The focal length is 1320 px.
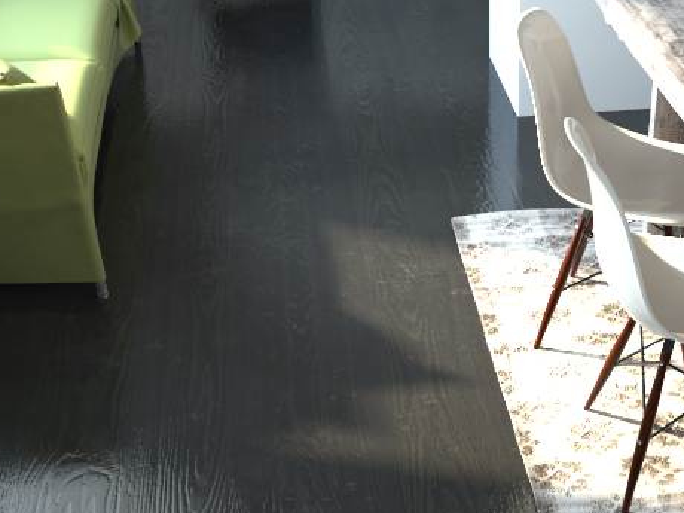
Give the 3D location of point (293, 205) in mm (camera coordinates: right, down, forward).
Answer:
(-146, -154, 4100)

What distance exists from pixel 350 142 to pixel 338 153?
0.10 meters

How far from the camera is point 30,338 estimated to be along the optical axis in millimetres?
3503

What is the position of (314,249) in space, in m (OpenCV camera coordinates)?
(-0.08, -0.02, 3.85)

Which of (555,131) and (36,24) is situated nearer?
(555,131)

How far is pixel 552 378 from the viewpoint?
3191mm

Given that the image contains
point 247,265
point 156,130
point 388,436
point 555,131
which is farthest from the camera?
point 156,130

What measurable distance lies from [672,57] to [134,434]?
150 cm

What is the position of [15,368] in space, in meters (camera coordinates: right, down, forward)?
(-0.81, 0.28, 3.38)

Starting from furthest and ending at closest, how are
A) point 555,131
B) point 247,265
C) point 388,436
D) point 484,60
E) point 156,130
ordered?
point 484,60 > point 156,130 > point 247,265 > point 555,131 > point 388,436

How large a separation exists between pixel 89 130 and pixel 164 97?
1247 mm

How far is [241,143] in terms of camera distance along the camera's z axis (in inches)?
178

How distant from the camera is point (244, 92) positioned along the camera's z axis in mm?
4935

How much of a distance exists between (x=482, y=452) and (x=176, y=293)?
1098 mm

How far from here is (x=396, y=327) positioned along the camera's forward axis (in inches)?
136

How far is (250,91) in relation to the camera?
195 inches

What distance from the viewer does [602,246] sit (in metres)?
2.60

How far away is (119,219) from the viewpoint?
4.08 metres

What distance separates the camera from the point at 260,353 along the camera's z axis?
338cm

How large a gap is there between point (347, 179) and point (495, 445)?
4.85 ft

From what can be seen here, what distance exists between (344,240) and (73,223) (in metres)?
0.78

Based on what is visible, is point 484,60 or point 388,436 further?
point 484,60

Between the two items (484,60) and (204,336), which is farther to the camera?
(484,60)
